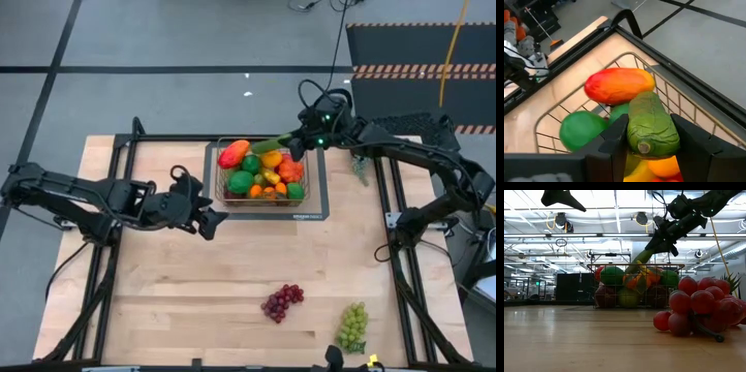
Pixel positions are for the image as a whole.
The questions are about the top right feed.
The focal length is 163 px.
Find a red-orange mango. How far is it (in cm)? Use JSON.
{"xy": [619, 84], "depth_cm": 24.0}
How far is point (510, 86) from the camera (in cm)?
65.9
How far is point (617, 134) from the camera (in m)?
0.074
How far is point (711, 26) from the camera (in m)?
1.659
